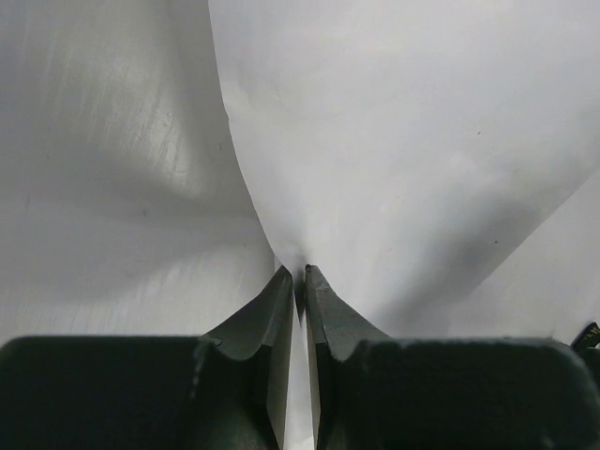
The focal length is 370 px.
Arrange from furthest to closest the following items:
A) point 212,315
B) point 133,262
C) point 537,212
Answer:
point 537,212, point 212,315, point 133,262

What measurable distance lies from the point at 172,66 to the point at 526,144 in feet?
0.752

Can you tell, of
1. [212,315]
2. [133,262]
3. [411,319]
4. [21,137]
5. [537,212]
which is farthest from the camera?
[537,212]

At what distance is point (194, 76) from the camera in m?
0.124

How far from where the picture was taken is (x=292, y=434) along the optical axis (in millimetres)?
223

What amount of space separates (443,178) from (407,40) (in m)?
0.081

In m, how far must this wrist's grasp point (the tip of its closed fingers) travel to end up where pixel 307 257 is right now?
0.030

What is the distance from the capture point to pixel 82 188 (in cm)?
11.8

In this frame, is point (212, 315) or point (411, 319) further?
point (411, 319)

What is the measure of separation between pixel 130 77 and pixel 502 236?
0.263 m

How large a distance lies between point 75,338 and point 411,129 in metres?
0.179

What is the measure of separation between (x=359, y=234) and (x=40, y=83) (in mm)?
144

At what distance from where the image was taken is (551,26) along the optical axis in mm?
209

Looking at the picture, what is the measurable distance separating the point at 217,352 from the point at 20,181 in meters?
0.106

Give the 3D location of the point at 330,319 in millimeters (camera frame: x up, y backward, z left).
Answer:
(-22, -90, -7)

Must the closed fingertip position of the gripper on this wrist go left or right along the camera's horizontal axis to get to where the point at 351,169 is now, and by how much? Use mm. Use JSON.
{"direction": "right", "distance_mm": 25}

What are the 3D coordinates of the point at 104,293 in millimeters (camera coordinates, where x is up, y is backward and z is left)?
(-23, -134, 72)

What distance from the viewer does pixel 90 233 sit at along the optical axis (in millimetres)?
124

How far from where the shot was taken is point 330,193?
0.173 metres

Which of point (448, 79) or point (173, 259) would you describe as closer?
point (173, 259)

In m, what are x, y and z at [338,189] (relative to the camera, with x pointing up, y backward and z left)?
(0.019, -0.175, -0.018)

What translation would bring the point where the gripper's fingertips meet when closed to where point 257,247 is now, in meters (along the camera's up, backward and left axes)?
(0.010, -0.013, 0.018)

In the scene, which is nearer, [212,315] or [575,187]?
[212,315]

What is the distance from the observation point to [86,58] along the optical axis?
10.7 centimetres

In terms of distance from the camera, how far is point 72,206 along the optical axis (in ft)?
0.388

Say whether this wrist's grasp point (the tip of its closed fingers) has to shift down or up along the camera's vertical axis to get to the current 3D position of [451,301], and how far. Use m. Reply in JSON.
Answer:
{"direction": "down", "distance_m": 0.034}

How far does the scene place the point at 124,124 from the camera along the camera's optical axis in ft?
0.387
